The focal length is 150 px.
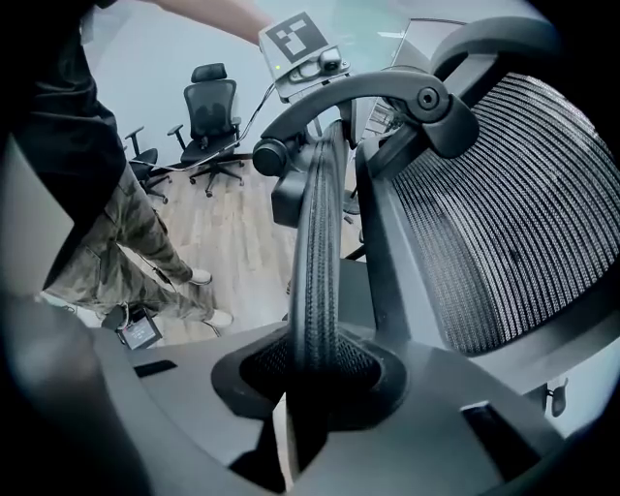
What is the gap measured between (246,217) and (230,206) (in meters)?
0.232

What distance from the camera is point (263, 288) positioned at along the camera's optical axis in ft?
3.307

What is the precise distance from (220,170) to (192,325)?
5.030 feet

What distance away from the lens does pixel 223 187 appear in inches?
55.70

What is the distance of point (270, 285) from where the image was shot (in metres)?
1.030

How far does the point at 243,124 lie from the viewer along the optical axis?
52.30 inches

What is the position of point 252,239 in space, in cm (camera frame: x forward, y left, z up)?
(118.2, 49.6, 5.8)

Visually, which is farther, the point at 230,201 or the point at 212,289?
the point at 230,201

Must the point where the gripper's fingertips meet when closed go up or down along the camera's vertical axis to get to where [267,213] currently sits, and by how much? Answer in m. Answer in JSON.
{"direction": "up", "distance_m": 0.370}

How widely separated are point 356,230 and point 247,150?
1.714 meters

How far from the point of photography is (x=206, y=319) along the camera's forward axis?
0.750 metres

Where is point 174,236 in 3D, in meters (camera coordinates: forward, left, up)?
(1.026, 1.218, 0.087)

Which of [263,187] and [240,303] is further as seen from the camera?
[263,187]

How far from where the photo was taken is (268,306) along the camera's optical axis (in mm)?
953

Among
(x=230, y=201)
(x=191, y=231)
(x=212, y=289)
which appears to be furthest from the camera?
(x=230, y=201)

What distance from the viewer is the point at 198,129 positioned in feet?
3.440

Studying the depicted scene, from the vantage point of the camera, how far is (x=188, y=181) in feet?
4.492

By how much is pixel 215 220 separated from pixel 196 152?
0.682m

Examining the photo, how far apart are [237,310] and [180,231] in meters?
0.915

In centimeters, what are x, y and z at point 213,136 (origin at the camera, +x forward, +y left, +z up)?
(118.2, 105.6, 119.7)

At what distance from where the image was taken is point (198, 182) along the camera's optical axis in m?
1.387

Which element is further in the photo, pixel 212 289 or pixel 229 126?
pixel 229 126

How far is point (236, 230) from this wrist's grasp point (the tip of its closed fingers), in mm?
1281

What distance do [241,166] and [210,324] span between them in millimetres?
1786

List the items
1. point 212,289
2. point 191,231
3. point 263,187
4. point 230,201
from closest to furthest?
point 212,289, point 191,231, point 230,201, point 263,187

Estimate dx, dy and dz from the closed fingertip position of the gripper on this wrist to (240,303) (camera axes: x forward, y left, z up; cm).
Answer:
(81.2, 48.1, -34.3)
